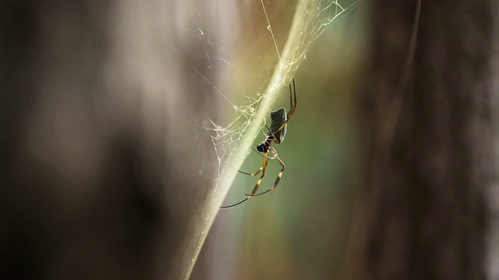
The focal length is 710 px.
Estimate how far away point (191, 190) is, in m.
0.354
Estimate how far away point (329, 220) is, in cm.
37.1
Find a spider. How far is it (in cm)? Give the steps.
Pixel: (267, 145)
Edge pixels: (238, 204), (294, 80)
Size in pixels = √((294 - 238)² + (204 - 80)²) = 136 px
Actual size ≈ 7.0 cm
Distance = focal length × actual size / size in pixels = 710 × 7.0 / 136 = 36.5 cm
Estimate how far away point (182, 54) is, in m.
0.349
